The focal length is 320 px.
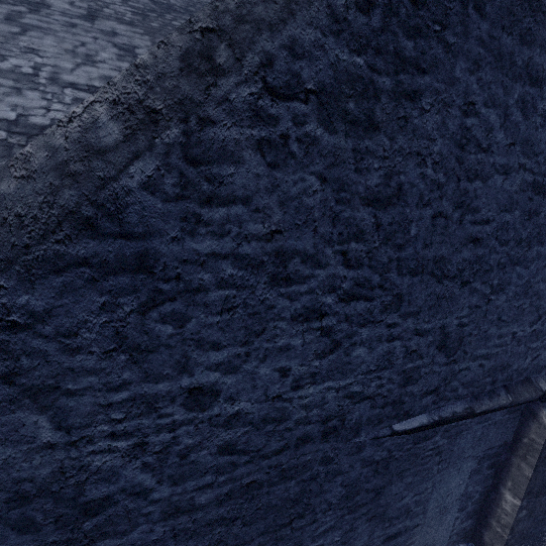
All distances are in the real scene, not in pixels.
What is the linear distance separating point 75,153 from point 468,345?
11.4 feet

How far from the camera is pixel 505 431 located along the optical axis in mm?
4058

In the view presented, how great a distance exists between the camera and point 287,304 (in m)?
2.05

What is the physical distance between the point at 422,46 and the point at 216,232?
1.71m

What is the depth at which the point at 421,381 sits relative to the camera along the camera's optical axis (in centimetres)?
295

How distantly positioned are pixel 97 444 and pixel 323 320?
1573 millimetres

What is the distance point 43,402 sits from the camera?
4.96ft

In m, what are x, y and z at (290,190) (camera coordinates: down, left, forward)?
(-0.47, -0.10, 1.88)

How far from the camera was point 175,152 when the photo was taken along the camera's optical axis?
155 cm

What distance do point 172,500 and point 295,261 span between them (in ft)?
5.89

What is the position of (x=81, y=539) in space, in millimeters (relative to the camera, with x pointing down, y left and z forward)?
(1620, 1163, 1782)

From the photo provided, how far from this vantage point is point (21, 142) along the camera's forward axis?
129 inches

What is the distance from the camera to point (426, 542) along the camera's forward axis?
3.89 metres

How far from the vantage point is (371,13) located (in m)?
1.85

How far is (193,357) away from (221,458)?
2.76 feet

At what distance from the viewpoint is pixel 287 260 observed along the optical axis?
1977 millimetres

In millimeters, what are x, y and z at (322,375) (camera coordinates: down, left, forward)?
(765, -364, 2347)

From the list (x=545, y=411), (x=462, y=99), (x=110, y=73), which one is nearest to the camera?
(x=462, y=99)

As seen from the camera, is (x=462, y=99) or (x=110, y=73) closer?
(x=462, y=99)

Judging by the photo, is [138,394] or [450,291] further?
[450,291]

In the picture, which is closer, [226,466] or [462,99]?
[226,466]

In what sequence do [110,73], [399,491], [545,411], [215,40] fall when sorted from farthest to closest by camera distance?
[110,73]
[545,411]
[399,491]
[215,40]

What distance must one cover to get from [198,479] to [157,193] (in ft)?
6.14
